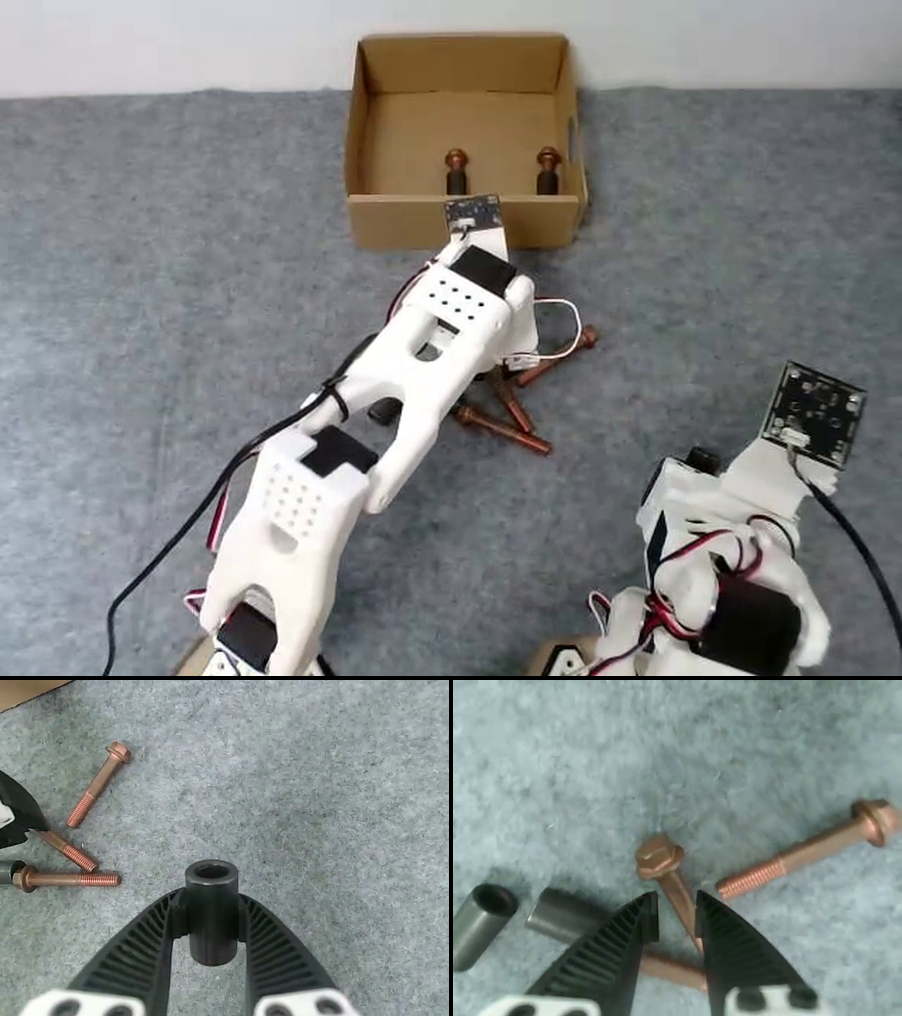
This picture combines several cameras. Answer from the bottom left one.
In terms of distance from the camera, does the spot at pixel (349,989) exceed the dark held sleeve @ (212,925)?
Yes.
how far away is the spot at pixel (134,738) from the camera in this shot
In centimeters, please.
26cm.
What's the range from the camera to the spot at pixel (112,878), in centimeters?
The camera is 23cm from the spot at pixel (112,878).
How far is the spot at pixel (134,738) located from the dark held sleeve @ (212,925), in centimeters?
20cm
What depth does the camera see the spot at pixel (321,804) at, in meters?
It's about 0.24m away.
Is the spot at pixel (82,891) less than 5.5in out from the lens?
No.
